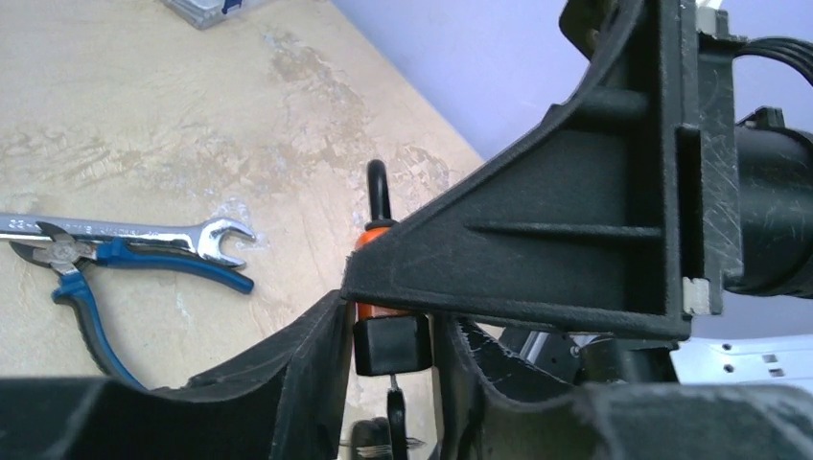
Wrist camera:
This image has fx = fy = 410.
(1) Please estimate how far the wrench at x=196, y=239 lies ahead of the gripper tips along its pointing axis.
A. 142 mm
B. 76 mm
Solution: A
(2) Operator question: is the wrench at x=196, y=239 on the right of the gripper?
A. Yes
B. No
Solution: B
